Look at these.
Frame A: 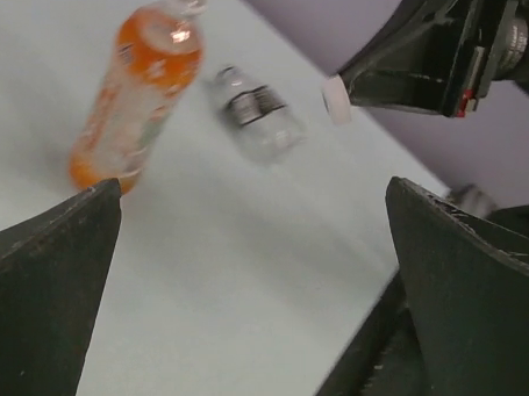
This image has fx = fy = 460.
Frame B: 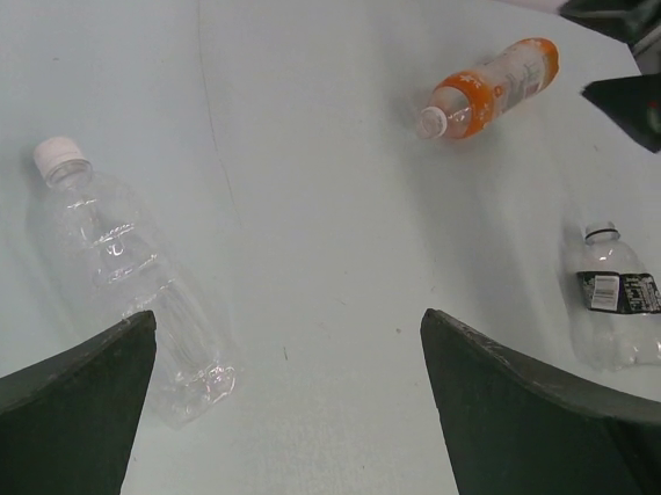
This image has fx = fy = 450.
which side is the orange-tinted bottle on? right
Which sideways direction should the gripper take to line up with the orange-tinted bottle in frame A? left
